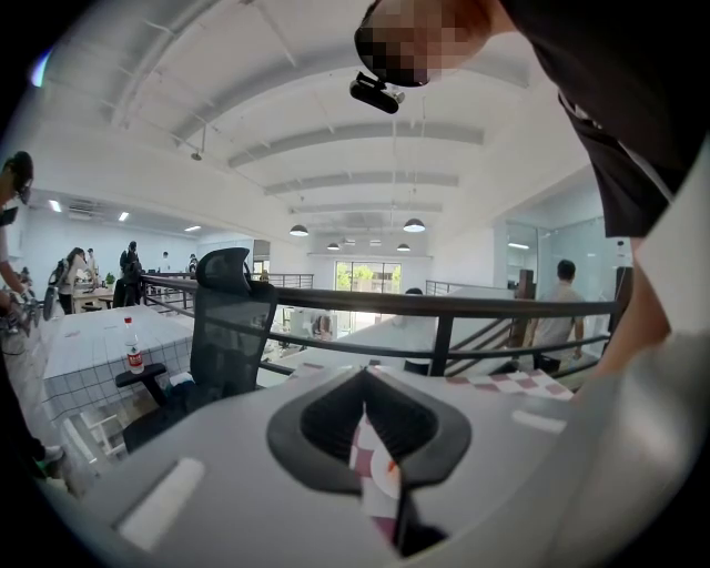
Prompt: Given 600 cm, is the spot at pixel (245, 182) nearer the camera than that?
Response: Yes

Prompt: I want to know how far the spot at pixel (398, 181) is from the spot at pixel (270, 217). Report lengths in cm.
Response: ~382.5 cm

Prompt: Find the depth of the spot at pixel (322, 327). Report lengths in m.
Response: ~6.825 m

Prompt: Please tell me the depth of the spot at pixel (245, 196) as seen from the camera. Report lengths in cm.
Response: ~363.6 cm

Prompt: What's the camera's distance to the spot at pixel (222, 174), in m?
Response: ~2.850 m

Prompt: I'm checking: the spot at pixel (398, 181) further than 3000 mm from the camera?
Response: Yes

